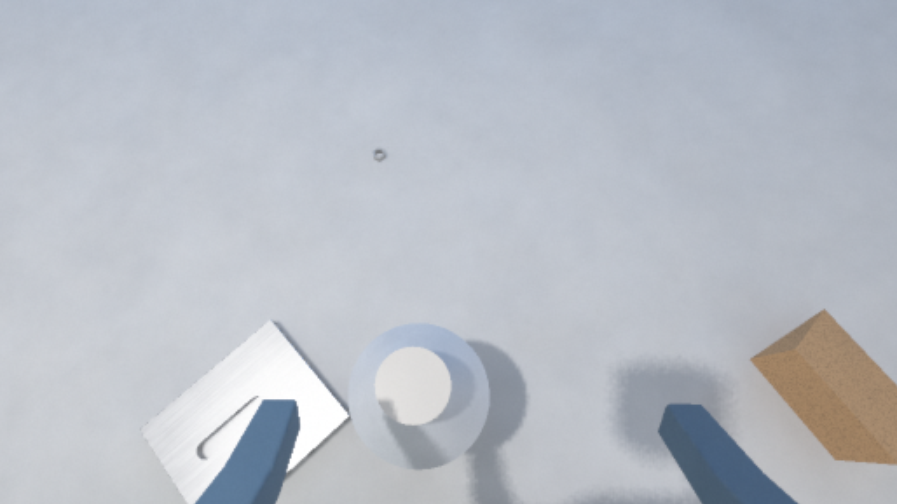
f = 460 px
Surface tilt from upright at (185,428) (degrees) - 90 deg
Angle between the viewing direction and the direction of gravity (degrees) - 21 deg
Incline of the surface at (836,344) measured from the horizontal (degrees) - 32 deg
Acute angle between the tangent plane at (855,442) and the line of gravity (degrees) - 0 deg
